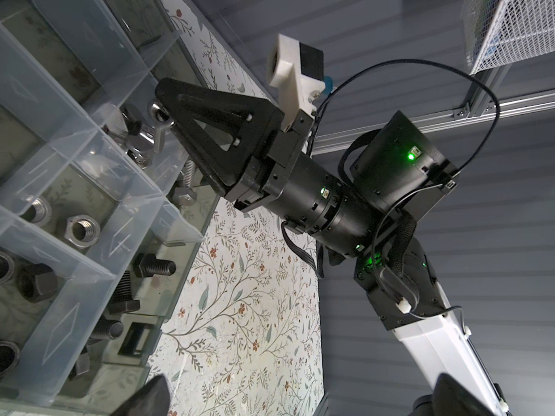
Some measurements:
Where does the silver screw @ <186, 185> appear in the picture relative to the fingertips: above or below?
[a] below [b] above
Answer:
[b] above
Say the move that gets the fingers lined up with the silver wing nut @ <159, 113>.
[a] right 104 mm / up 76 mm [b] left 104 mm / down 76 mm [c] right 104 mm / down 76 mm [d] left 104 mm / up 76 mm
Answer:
[d] left 104 mm / up 76 mm
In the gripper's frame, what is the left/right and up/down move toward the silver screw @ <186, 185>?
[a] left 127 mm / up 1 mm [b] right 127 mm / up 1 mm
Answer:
[a] left 127 mm / up 1 mm
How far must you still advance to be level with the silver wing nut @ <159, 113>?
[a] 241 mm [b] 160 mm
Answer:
[b] 160 mm
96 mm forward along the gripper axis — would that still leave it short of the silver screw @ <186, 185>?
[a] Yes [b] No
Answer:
[a] Yes
